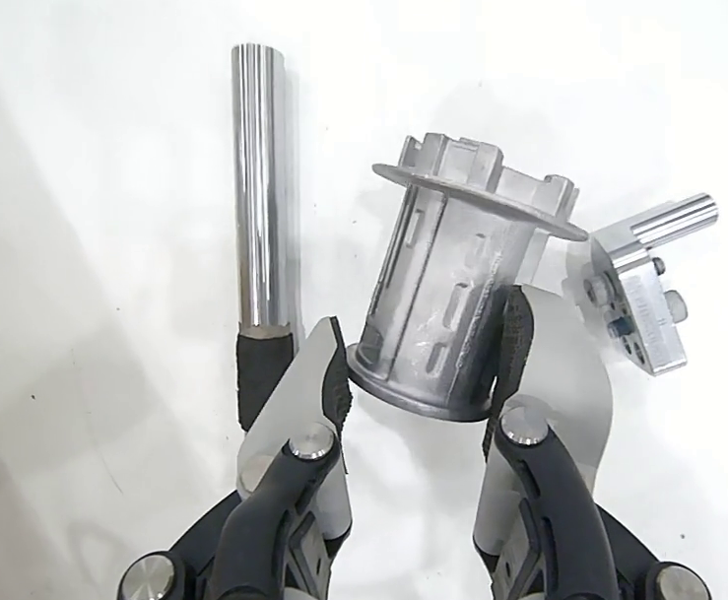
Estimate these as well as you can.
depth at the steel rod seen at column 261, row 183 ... 151 mm
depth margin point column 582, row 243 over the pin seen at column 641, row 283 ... 24 mm
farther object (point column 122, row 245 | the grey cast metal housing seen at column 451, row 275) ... point column 122, row 245
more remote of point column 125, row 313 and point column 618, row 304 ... point column 125, row 313
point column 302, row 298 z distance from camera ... 167 mm
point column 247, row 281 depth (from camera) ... 157 mm
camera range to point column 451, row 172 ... 93 mm
